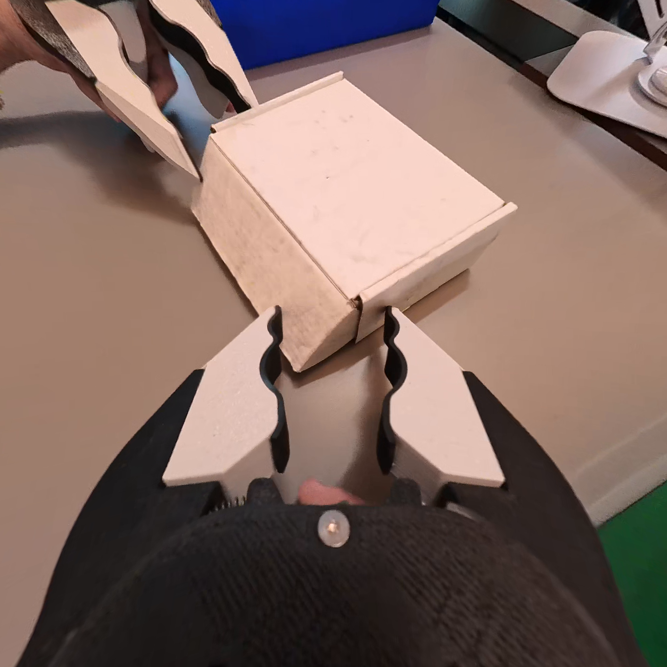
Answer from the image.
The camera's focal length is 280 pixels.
The spot at pixel (181, 185) and the blue bin at (324, 25): which of them is farther from the lens?
(A) the blue bin at (324, 25) (B) the spot at pixel (181, 185)
Answer: A
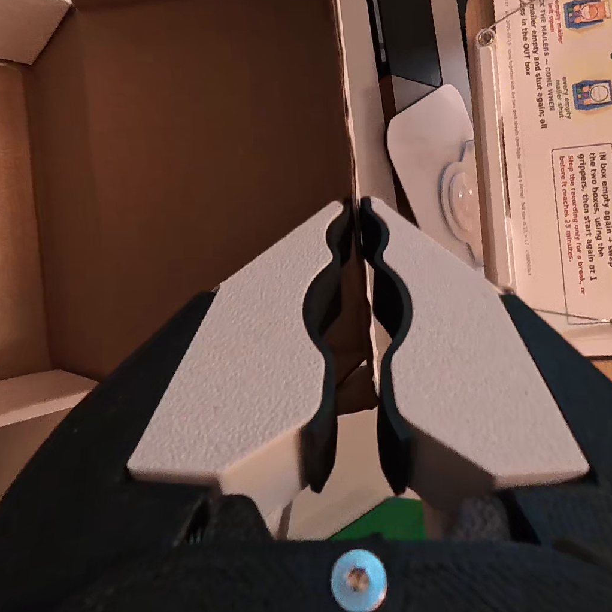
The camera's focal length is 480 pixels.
The spot at pixel (129, 151) and the spot at pixel (510, 185): which of them is farther from the lens?
(A) the spot at pixel (510, 185) (B) the spot at pixel (129, 151)
Answer: A
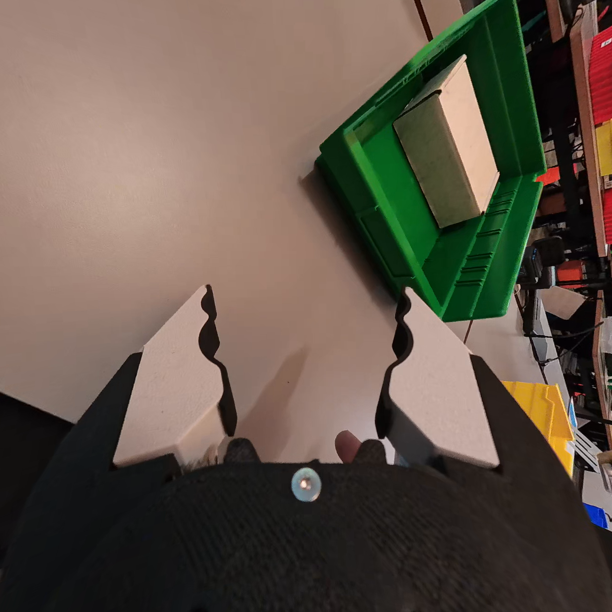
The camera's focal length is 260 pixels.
The spot at pixel (243, 510) and the green plastic bin at (391, 212): which of them is farther from the lens?
(A) the spot at pixel (243, 510) (B) the green plastic bin at (391, 212)
Answer: B
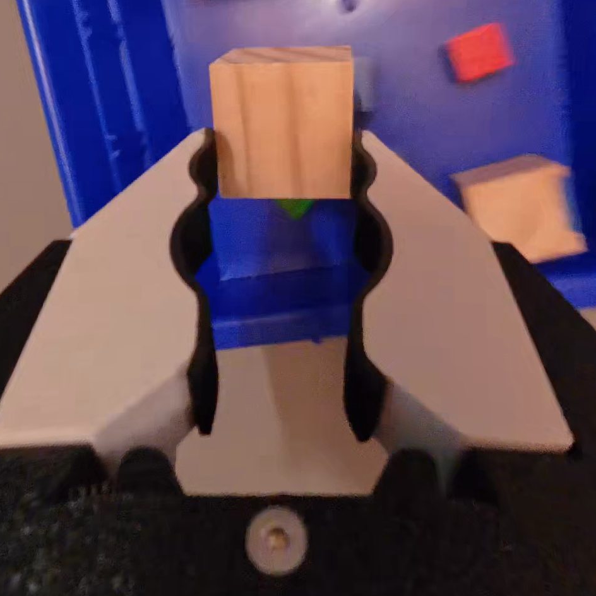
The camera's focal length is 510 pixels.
The spot at pixel (385, 337) and the big plain wooden cube at (281, 122): which of them is farther from the lens?
(A) the big plain wooden cube at (281, 122) (B) the spot at pixel (385, 337)
Answer: A
